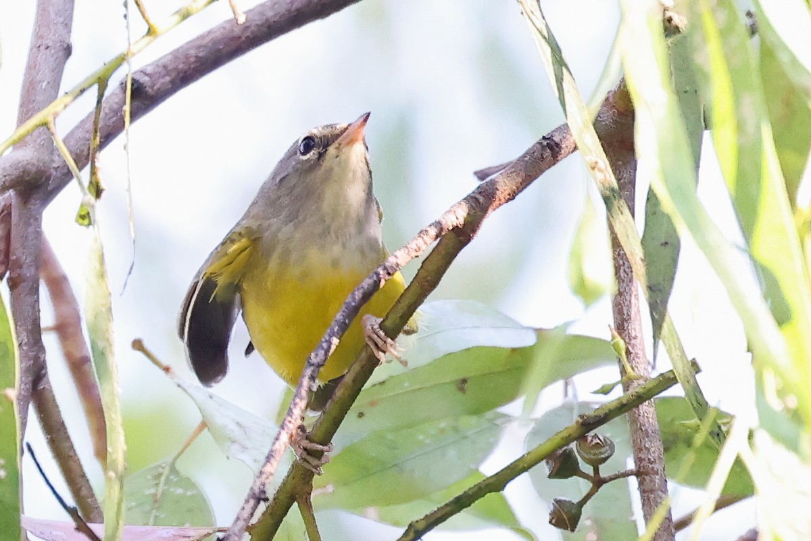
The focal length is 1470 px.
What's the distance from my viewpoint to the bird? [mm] 431 mm
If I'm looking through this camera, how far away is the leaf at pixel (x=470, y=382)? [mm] 362 mm
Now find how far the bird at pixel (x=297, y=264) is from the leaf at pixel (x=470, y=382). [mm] 89 mm
